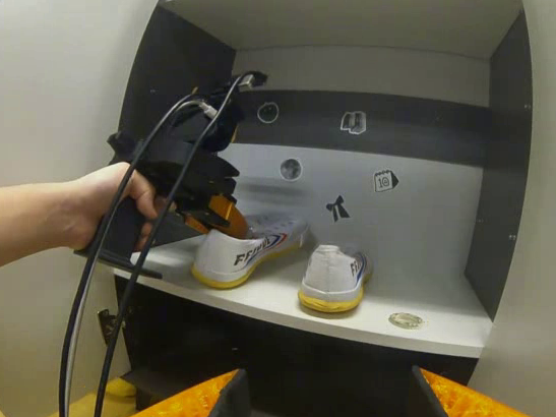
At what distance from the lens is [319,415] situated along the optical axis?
13.61 inches

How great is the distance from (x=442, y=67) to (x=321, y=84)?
8.69 inches

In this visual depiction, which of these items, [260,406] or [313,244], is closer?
[260,406]

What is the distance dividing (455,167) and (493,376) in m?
0.391

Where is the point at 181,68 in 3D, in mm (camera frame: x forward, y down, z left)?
(473, -261, 166)

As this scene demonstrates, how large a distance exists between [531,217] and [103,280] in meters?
0.485

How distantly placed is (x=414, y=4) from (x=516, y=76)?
0.175 m

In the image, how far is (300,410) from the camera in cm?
35.6

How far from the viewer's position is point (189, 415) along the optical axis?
0.311 feet

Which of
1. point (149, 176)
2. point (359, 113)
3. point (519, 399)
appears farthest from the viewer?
point (359, 113)

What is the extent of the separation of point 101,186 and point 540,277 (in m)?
0.360

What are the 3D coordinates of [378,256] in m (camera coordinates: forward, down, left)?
(0.532, 0.093, -0.172)

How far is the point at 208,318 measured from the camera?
61.3 centimetres

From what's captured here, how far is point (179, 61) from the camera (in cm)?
46.4

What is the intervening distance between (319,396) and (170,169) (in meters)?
0.391

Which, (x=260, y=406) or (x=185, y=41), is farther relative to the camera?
(x=185, y=41)

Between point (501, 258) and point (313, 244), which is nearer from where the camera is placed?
point (501, 258)

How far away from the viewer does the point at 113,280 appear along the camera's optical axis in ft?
1.304

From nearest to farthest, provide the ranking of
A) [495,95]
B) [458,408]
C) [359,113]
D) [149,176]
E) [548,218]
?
[458,408] < [548,218] < [149,176] < [495,95] < [359,113]

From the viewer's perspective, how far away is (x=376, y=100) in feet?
1.692

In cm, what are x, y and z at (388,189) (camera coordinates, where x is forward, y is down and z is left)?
(51.9, -3.8, -18.4)

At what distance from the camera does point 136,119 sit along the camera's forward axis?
1.356ft

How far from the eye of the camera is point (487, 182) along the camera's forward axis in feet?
1.393
